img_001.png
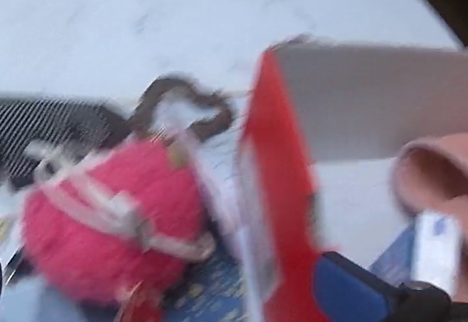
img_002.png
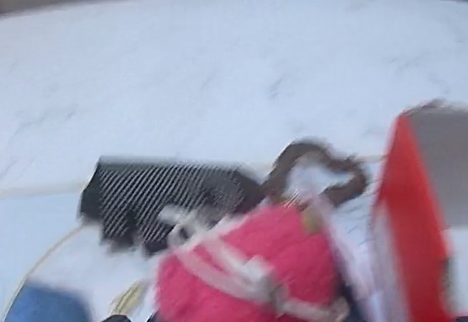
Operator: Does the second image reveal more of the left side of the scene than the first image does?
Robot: yes
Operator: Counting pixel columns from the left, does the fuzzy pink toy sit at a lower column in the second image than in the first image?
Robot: no
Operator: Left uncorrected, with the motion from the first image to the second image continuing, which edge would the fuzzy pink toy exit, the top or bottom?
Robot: bottom
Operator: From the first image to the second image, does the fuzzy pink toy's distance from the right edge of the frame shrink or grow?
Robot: shrink
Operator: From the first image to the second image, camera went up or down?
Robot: up
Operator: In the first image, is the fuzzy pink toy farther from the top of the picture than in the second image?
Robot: no
